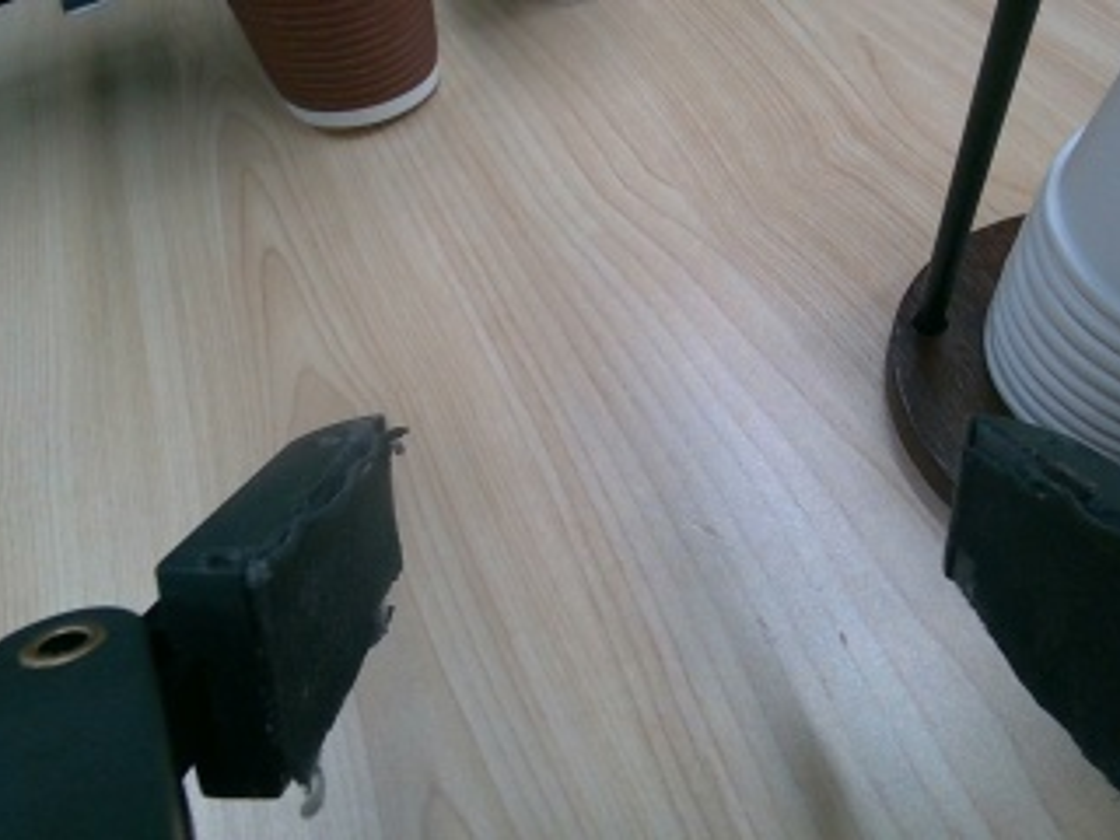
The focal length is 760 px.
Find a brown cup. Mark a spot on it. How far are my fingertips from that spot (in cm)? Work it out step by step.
Where the fingertips would meet: at (671, 463), depth ≈ 11.2 cm
Brown cup: at (348, 50), depth ≈ 26.4 cm
Forward = object depth - fingertip depth = 26.4 - 11.2 = 15.2 cm
Right of the fingertips ≈ -10.0 cm
Down from the fingertips ≈ -13.5 cm
Total distance = √(forward² + right² + down²) = √(15.2² + (-10.0)² + (-13.5)²) = 22.7 cm
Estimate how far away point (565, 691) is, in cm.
17.0
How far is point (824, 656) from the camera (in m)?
0.166
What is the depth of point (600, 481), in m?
0.196
